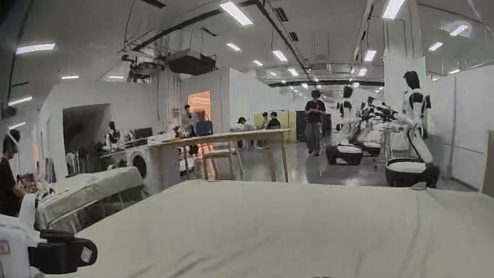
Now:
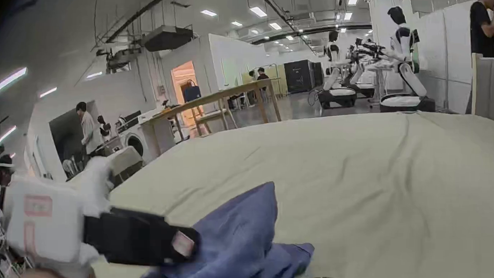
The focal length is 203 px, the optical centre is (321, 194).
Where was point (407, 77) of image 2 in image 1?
[415, 143]
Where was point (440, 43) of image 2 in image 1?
[449, 108]
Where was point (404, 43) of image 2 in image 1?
[416, 109]
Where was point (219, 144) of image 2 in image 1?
[226, 198]
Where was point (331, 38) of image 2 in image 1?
[346, 94]
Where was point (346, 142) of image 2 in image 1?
[360, 227]
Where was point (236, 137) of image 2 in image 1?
[244, 194]
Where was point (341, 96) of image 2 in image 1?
[348, 153]
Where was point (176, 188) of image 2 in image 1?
[179, 248]
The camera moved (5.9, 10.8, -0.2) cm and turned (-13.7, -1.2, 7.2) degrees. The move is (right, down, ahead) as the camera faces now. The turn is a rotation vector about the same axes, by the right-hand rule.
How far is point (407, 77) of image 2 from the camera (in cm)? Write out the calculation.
Same point in image 1: (415, 143)
Lens distortion: too large to triangulate
Depth by eye ≈ 211.9 cm
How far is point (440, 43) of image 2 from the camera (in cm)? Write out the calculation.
Same point in image 1: (449, 108)
Lens distortion: too large to triangulate
Depth by eye ≈ 231.1 cm
